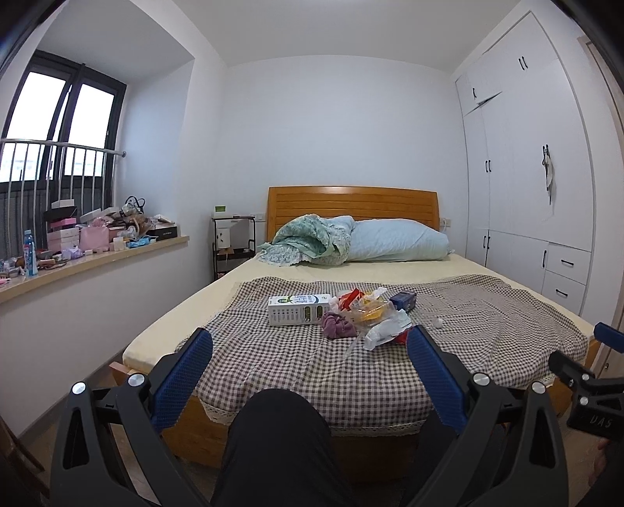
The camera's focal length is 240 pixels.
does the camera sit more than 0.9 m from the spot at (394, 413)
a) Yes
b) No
b
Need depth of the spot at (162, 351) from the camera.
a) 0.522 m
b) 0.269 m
a
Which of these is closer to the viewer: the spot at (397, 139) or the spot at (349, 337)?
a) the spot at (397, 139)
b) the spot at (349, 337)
b
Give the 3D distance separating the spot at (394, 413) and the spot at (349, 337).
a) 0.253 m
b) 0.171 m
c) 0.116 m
a
